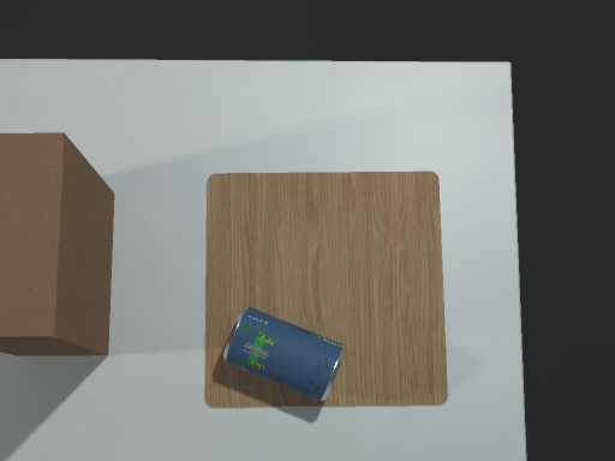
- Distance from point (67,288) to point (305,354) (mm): 265
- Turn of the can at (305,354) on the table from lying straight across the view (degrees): 22
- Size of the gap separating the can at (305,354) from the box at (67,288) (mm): 134
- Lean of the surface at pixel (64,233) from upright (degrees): 1
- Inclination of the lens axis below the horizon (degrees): 78
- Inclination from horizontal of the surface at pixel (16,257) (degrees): 0
